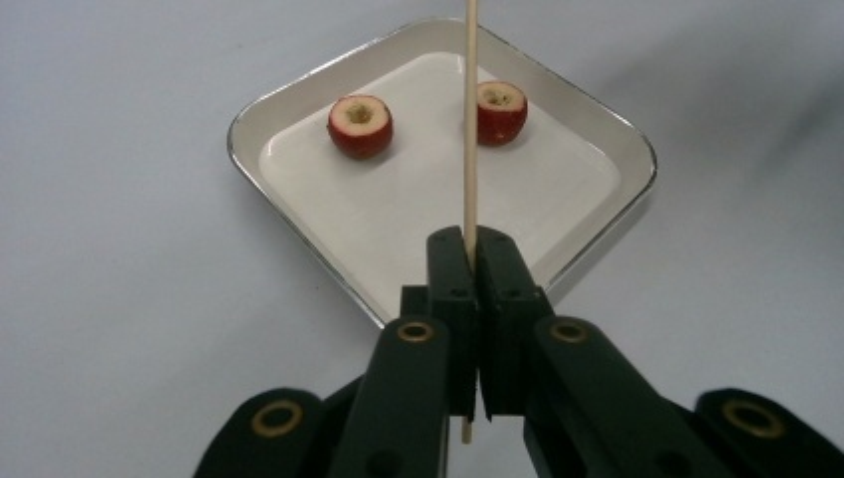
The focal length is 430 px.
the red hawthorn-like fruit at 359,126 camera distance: 0.189 m
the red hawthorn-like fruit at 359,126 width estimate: 0.028 m
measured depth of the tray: 0.204 m
